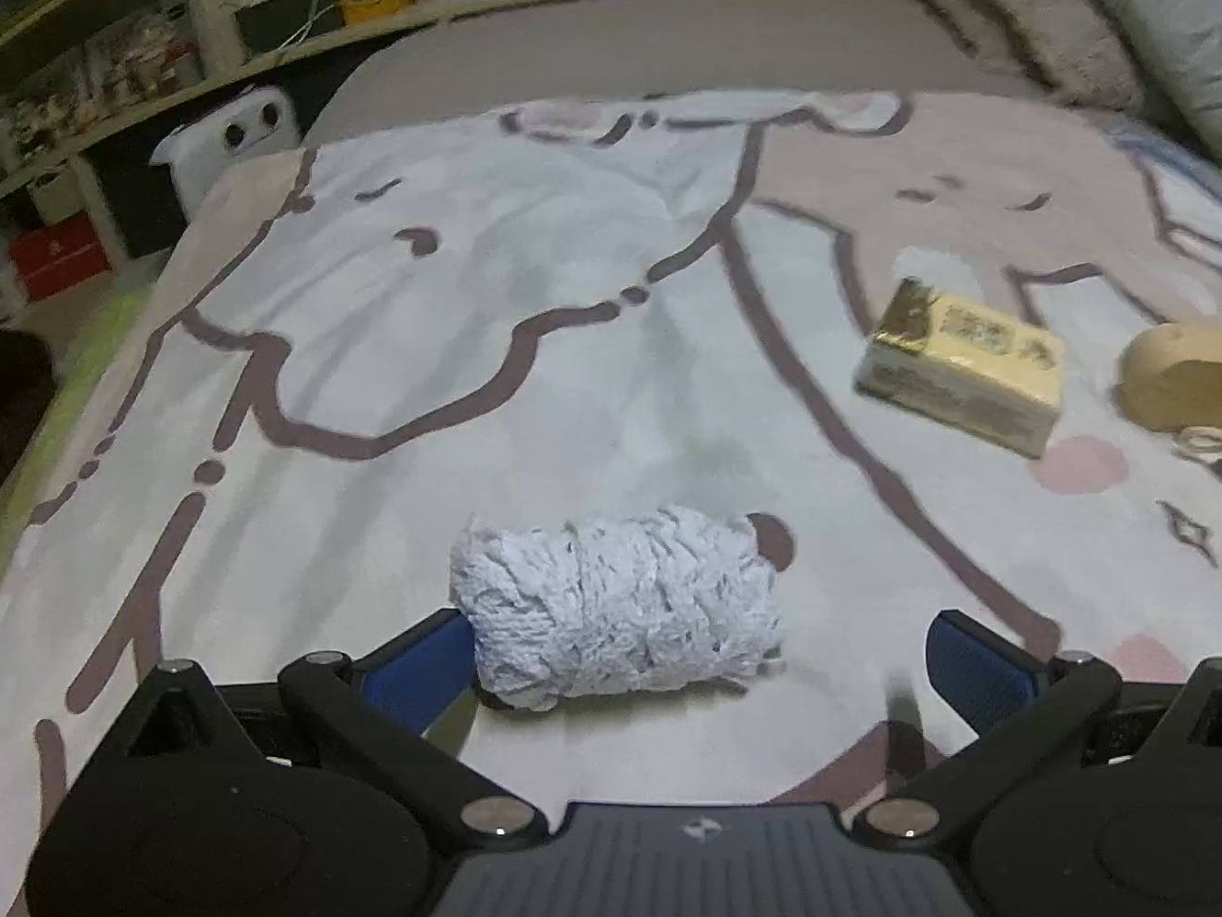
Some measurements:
Which side of the yellow tissue pack is the white crocheted roll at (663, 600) on in the image, left or right?
left
in the picture, is the yellow tissue pack down or up relative to the white crocheted roll?
up
I need to know whether the white crocheted roll is too wide for fingers that open to 5.3cm. Is it? (yes/no)
no
The white crocheted roll is fixed in place. Closer to the camera or farther from it: which way does the yellow tissue pack have to go to reach it?
closer
